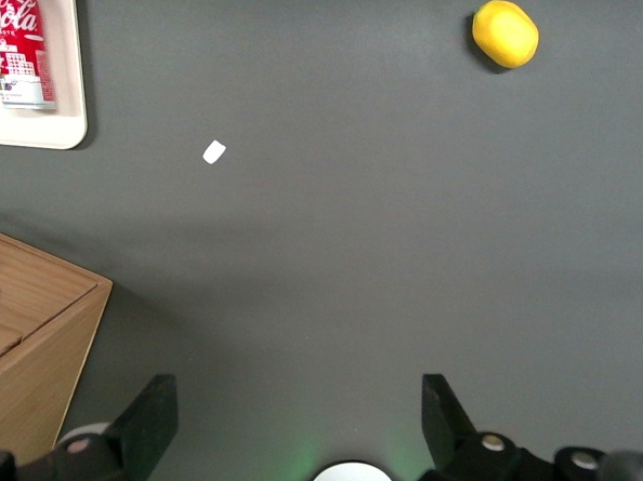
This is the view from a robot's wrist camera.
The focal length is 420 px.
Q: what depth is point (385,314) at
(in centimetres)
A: 60 cm
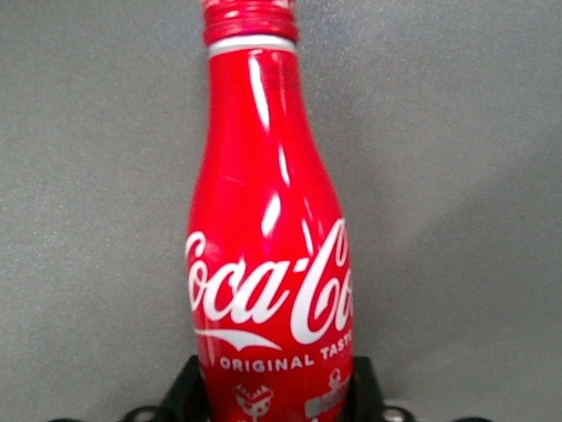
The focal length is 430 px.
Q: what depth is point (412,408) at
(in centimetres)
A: 17 cm
